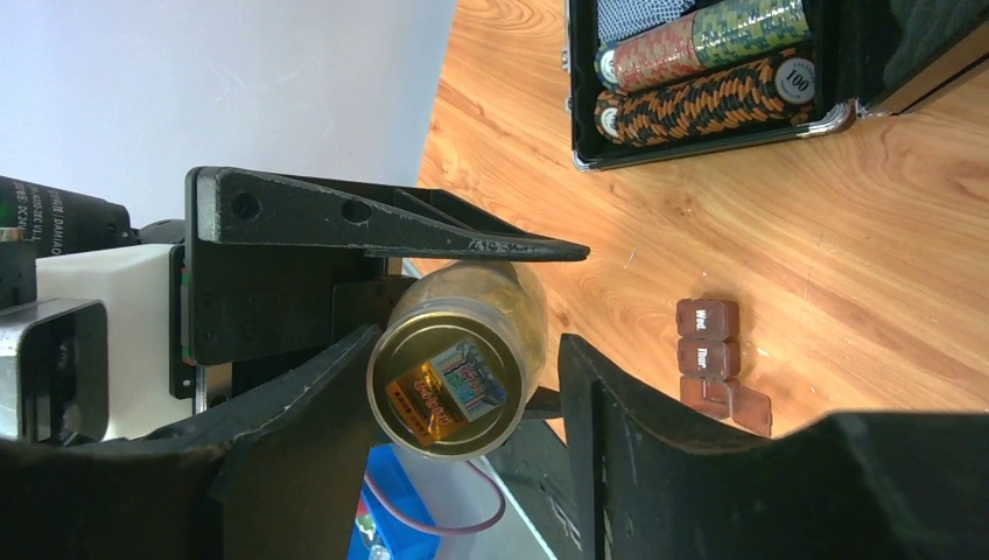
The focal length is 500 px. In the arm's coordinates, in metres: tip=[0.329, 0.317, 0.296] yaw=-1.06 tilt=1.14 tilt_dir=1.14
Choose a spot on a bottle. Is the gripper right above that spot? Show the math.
Bottle: pixel (458, 356)
Going straight down, the gripper lands at: (827, 289)
Error right in the image: about 0.022 m (as if seen from straight overhead; perspective puts the point's pixel left of the landing spot)
Error up in the image: about 0.000 m
Image right, in the arm's axes = (cos(yaw), sin(yaw)) = (cos(-1.06), sin(-1.06)) = (0.489, -0.872)
Image up, in the arm's axes = (-sin(yaw), cos(yaw)) = (0.872, 0.489)
Move = error right * image right + error up * image up = 0.022 * (0.489, -0.872) + 0.000 * (0.872, 0.489) = (0.011, -0.019) m
Goal = tip + move = (0.329, 0.317) + (0.011, -0.019) = (0.340, 0.298) m
Distance to move = sqrt(0.011^2 + (-0.019)^2) = 0.022 m
Lined up (within 0.02 m)? 0.022 >= 0.02, so no
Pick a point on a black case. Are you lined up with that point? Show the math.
Black case: pixel (860, 35)
Going straight down, the gripper lands at: (827, 289)
Error right in the image: about 0.029 m
Error up in the image: about 0.137 m
Image right, in the arm's axes = (cos(yaw), sin(yaw)) = (cos(-1.06), sin(-1.06)) = (0.489, -0.872)
Image up, in the arm's axes = (-sin(yaw), cos(yaw)) = (0.872, 0.489)
Move = error right * image right + error up * image up = 0.029 * (0.489, -0.872) + 0.137 * (0.872, 0.489) = (0.134, 0.042) m
Goal = tip + move = (0.329, 0.317) + (0.134, 0.042) = (0.463, 0.359) m
Distance to move = sqrt(0.134^2 + 0.042^2) = 0.140 m
Lined up (within 0.02 m)? 0.140 >= 0.02, so no
